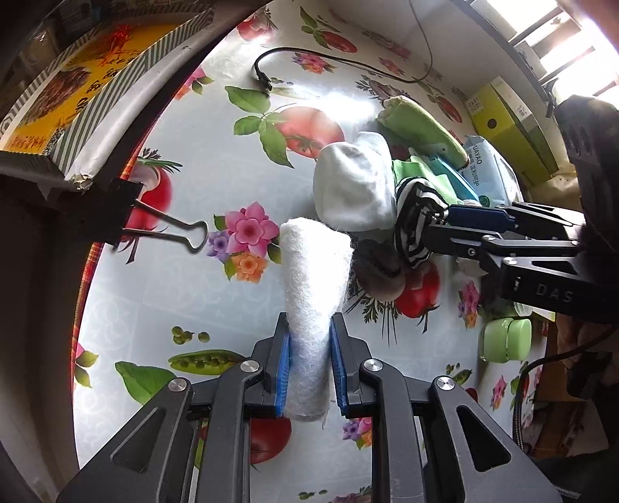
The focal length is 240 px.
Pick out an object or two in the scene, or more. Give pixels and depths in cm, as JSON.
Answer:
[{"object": "binder clip", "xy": [170, 228], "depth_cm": 14.5}, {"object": "green jar", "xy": [503, 341], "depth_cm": 18.6}, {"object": "rolled white towel", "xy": [313, 279], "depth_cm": 10.7}, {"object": "flowered tablecloth", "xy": [163, 294], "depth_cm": 13.5}]

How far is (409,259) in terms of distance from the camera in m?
0.188

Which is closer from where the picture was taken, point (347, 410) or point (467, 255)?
point (347, 410)

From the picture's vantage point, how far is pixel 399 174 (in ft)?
0.589

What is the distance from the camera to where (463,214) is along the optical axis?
160 mm

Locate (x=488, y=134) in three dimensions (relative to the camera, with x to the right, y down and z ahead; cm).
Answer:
(37.2, -25.7, 33.2)

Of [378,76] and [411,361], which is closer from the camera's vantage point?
[411,361]

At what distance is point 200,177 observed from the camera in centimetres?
15.8

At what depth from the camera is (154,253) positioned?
0.138 metres

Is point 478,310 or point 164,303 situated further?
point 478,310

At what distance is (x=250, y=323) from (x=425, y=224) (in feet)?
0.467

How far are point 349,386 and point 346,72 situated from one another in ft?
1.135

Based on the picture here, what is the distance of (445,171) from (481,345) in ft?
0.684

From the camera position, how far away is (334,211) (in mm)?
155

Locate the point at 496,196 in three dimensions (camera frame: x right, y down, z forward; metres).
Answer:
(0.227, -0.076, 0.212)

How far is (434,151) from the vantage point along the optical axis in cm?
22.0

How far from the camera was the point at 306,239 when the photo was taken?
11.0cm

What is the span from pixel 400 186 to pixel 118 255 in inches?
8.27
